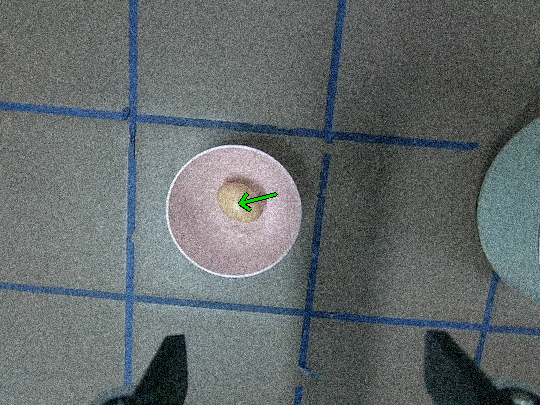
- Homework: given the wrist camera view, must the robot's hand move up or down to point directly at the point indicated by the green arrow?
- up
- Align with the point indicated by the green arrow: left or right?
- left
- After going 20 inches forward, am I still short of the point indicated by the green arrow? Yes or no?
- no
